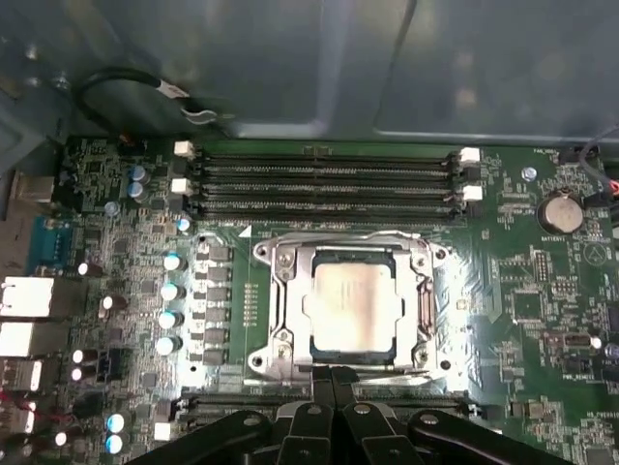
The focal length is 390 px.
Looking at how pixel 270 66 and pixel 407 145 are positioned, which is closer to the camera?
pixel 270 66

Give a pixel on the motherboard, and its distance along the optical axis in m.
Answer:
[513,292], 0.200 m

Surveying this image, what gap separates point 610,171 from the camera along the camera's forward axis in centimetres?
22.9

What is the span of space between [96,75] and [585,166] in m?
0.237

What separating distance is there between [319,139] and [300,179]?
27 millimetres

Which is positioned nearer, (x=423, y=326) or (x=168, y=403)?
(x=168, y=403)

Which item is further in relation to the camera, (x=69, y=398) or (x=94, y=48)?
(x=69, y=398)

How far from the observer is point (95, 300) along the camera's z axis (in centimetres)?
19.7

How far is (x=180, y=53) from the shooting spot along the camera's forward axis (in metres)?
0.152

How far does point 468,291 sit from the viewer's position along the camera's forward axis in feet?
0.656

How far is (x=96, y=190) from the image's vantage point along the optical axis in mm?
208

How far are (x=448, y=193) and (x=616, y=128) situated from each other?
3.23 inches

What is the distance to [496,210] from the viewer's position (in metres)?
0.208

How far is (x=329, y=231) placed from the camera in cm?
20.4

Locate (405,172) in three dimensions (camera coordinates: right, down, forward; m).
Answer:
(0.054, -0.035, 0.210)

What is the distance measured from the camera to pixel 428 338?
0.191 metres

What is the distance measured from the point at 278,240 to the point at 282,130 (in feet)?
0.203

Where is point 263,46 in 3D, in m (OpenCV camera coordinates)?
(-0.017, -0.073, 0.146)

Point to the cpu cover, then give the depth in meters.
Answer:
(287, 281), 0.196 meters
